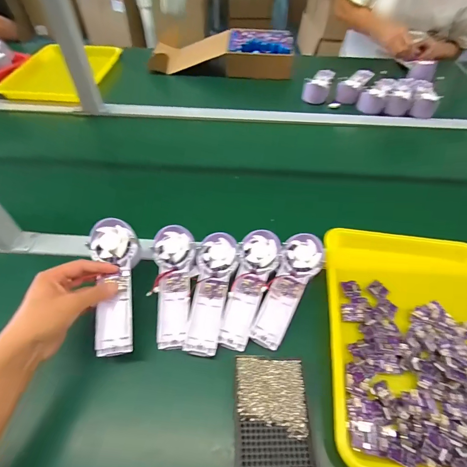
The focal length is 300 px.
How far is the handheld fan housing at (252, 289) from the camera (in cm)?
45.2
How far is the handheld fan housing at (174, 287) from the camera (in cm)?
44.7
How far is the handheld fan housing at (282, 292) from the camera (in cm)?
45.2
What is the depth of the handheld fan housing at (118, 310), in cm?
41.4
